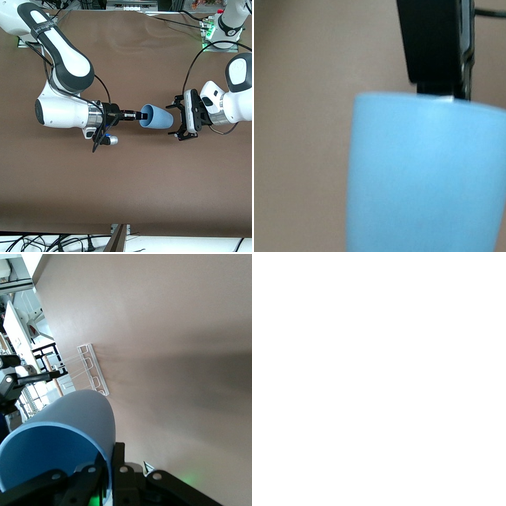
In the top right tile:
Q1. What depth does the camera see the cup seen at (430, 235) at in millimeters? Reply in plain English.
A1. Its depth is about 136 millimetres.

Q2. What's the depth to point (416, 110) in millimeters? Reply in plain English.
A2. Around 132 millimetres.

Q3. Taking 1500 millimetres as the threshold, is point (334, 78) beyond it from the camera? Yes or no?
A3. No.

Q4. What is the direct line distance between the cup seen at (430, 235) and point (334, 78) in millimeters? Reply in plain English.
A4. I'd say 533 millimetres.

